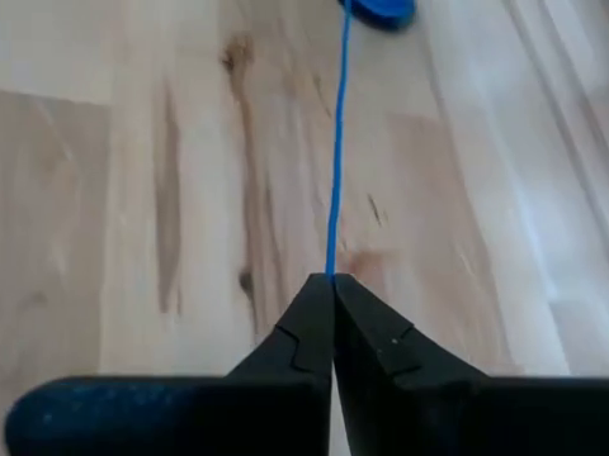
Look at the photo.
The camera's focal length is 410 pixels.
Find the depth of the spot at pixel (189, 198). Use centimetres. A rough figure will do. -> 16
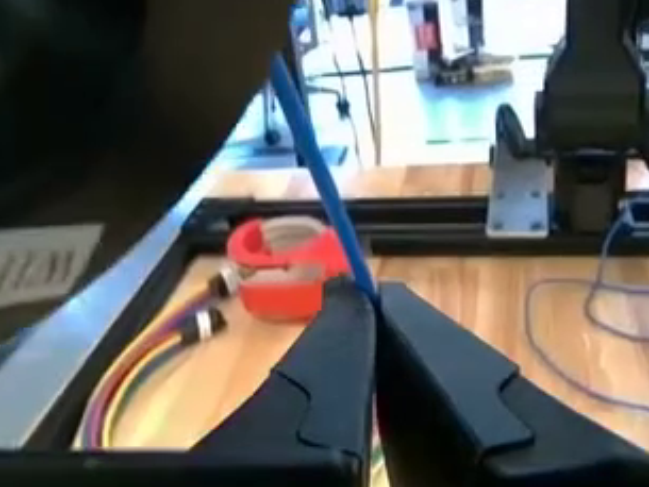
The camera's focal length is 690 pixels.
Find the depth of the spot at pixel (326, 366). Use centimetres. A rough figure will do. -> 8
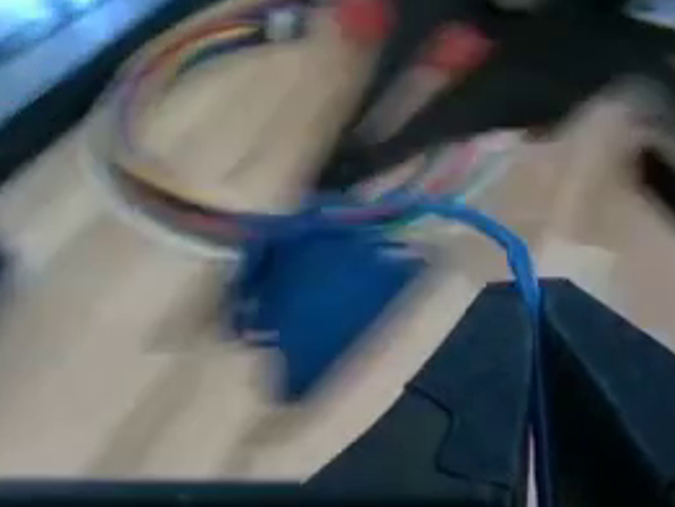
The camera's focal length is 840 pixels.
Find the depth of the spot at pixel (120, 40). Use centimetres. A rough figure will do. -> 55
